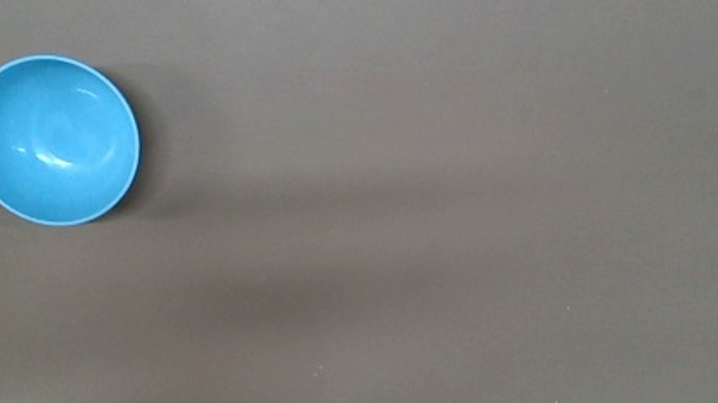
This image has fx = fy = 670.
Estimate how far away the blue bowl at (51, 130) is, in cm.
53.8
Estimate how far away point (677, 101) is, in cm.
58.1
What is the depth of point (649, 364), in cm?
64.4
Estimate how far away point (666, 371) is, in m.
0.646
